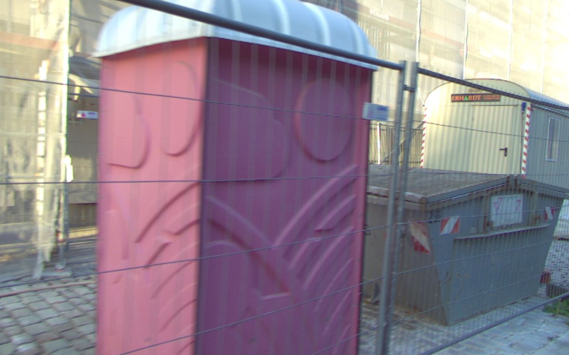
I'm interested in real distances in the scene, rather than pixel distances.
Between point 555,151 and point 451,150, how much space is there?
2143 millimetres

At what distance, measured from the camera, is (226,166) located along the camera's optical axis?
7.29 ft

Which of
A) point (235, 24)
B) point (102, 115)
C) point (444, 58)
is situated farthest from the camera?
point (444, 58)

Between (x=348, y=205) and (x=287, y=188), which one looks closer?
(x=287, y=188)

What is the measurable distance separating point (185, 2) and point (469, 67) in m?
17.5

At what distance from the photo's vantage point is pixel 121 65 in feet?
9.10

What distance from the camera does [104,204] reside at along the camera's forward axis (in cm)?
290

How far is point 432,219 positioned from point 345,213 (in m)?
0.92

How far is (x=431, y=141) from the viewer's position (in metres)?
10.8

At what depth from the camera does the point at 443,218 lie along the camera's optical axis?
166 inches

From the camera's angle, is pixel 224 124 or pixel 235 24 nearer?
pixel 235 24

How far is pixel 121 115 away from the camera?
2.73 meters

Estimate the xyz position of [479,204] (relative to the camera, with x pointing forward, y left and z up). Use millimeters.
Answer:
(4626, -1771, -238)

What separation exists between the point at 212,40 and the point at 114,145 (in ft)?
3.57

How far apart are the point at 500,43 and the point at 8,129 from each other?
18.6 m

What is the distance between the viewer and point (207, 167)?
209cm

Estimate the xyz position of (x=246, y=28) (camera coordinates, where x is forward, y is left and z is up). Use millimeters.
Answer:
(2216, 175, 662)

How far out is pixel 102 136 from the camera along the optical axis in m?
2.88

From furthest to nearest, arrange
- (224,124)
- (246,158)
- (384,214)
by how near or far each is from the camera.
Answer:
(384,214) → (246,158) → (224,124)

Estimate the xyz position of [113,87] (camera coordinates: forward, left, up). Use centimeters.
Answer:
(284, 103, 52)

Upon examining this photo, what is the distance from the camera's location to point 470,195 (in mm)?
4448

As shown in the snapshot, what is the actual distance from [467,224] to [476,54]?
39.7ft

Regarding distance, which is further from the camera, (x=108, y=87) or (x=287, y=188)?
(x=108, y=87)
